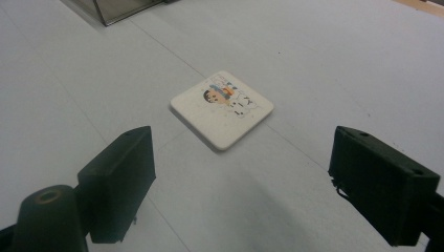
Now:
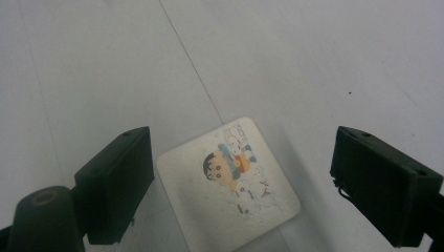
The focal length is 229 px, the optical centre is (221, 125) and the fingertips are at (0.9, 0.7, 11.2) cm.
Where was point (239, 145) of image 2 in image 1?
[223, 83]
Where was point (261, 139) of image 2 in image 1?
[235, 78]
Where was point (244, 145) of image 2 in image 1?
[226, 82]
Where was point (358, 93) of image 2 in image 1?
[284, 53]
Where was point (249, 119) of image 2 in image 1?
[224, 71]
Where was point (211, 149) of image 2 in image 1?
[205, 88]
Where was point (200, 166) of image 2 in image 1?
[201, 97]
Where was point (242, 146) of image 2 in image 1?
[225, 83]
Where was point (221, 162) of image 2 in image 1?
[215, 93]
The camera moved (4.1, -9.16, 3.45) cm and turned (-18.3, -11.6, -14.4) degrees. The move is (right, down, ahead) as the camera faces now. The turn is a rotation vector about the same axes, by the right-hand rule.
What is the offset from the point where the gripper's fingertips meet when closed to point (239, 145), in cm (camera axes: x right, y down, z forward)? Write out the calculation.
In image 1: (223, 83)
Lens distortion: small
With the camera's turn undone = (223, 83) rotated by (18.3, 11.6, 14.4) degrees = (295, 6)
Shift in y = 6 - 145 = -139 px
Pixels from centre = 6 - 125 = -119 px
Depth = (focal length × move down - pixels from centre × move ahead) / shift = (229 × (-9.16) - (-119) × 3.45) / (-139) = (-2097.64 - (-410.55)) / (-139) = -1687.09 / (-139) = 12.1 cm
Right of the camera = (x - centre x) × depth / focal length = (239 - 221) × 12.1 / 229 = 1.0 cm
Down from the camera = (y - centre y) × depth / focal length = (145 - 125) × 12.1 / 229 = 1.1 cm
From the fingertips = (right, down, depth) - fingertips = (1.0, 1.1, 12.1) - (0.9, 0.7, 11.2) = (0.1, 0.4, 0.9) cm
Would the fingertips close on that exact spot? maybe
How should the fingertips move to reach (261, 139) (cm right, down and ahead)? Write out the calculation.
In image 1: (235, 78)
Lens distortion: small
With the camera's turn undone = (235, 78) rotated by (18.3, 11.6, 14.4) degrees = (311, 3)
Shift in y = 3 - 139 = -136 px
Pixels from centre = 3 - 125 = -122 px
Depth = (focal length × move down - pixels from centre × move ahead) / shift = (229 × (-9.16) - (-122) × 3.45) / (-136) = (-2097.64 - (-420.9)) / (-136) = -1676.74 / (-136) = 12.3 cm
Right of the camera = (x - centre x) × depth / focal length = (261 - 221) × 12.3 / 229 = 2.1 cm
Down from the camera = (y - centre y) × depth / focal length = (139 - 125) × 12.3 / 229 = 0.8 cm
From the fingertips = (right, down, depth) - fingertips = (2.1, 0.8, 12.3) - (0.9, 0.7, 11.2) = (1.2, 0.1, 1.1) cm
Would the fingertips close on that exact spot? maybe
